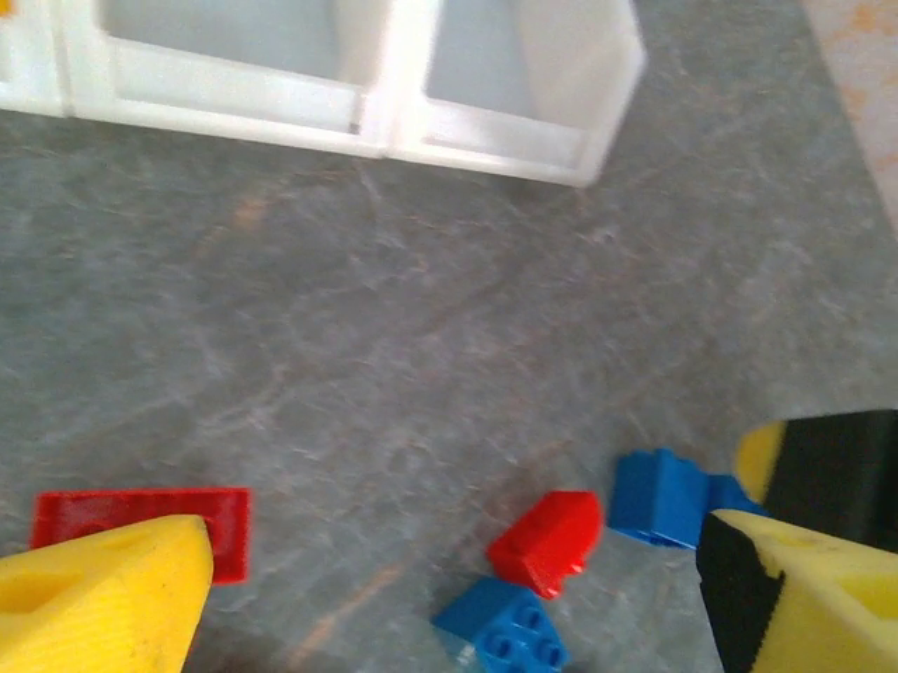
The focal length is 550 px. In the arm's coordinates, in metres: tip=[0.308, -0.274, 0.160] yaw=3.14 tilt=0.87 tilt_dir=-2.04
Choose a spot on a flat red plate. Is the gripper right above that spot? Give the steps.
Flat red plate: at (148, 504)
Spot straight below the gripper: (280, 524)
Error right in the picture ≈ -0.048 m
Error up in the picture ≈ 0.008 m
Picture right, in the arm's axes = (cos(yaw), sin(yaw)) = (cos(3.14), sin(3.14)) = (-1.000, 0.002)
Picture up, in the arm's axes = (-sin(yaw), cos(yaw)) = (-0.002, -1.000)
Move = error right × picture right + error up × picture up = -0.048 × (-1.000, 0.002) + 0.008 × (-0.002, -1.000) = (0.048, -0.008) m
New position = tip + move = (0.308, -0.274) + (0.048, -0.008) = (0.356, -0.282) m
Distance to move = √(0.048² + (-0.008)²) = 0.049 m
Lined up (within 0.02 m)? 0.049 ≥ 0.02, so no
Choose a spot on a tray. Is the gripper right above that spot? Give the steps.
Tray: at (463, 135)
Spot straight below the gripper: (280, 524)
Error right in the picture ≈ 0.063 m
Error up in the picture ≈ 0.173 m
Picture right, in the arm's axes = (cos(yaw), sin(yaw)) = (cos(3.14), sin(3.14)) = (-1.000, 0.002)
Picture up, in the arm's axes = (-sin(yaw), cos(yaw)) = (-0.002, -1.000)
Move = error right × picture right + error up × picture up = 0.063 × (-1.000, 0.002) + 0.173 × (-0.002, -1.000) = (-0.063, -0.173) m
New position = tip + move = (0.308, -0.274) + (-0.063, -0.173) = (0.245, -0.447) m
Distance to move = √((-0.063)² + (-0.173)²) = 0.184 m
Lined up (within 0.02 m)? 0.184 ≥ 0.02, so no
